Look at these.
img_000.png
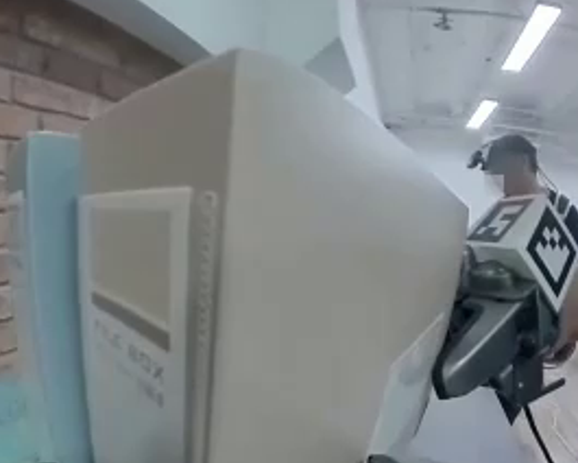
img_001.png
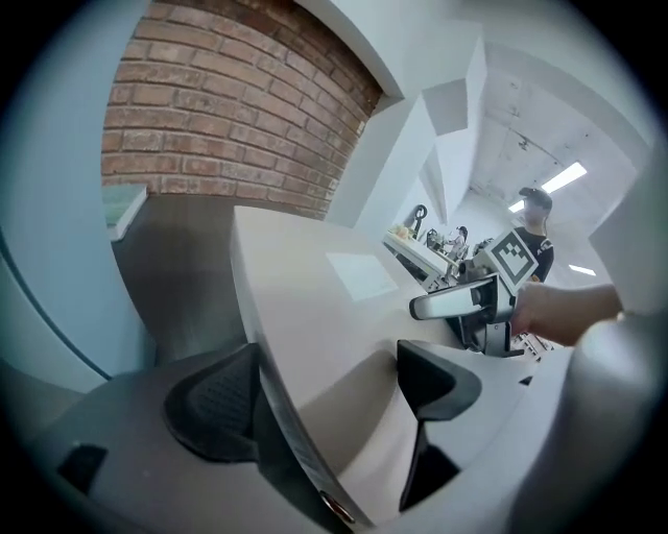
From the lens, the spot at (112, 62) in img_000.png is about 60.6 centimeters away.
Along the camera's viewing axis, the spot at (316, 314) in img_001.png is 8.8 centimeters out.
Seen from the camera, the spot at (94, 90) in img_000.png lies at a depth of 57.0 centimeters.
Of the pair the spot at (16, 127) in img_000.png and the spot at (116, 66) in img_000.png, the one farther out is the spot at (116, 66) in img_000.png.
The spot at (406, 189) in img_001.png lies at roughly 83.4 centimeters from the camera.
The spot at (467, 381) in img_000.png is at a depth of 18.5 centimeters.
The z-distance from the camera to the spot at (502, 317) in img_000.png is 20.9 centimeters.
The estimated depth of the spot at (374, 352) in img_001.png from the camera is 8.8 centimeters.
